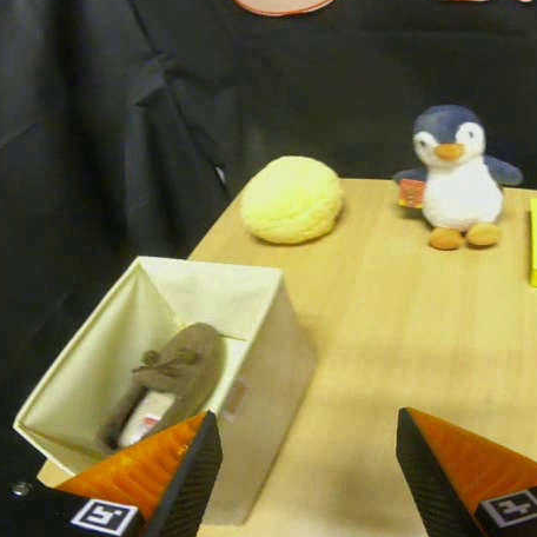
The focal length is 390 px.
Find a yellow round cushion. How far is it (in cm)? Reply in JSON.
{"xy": [292, 194], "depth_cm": 57.6}
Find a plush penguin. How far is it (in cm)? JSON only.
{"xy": [459, 173], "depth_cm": 49.4}
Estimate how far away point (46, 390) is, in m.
0.309
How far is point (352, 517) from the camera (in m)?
0.303
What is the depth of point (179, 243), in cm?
118.6
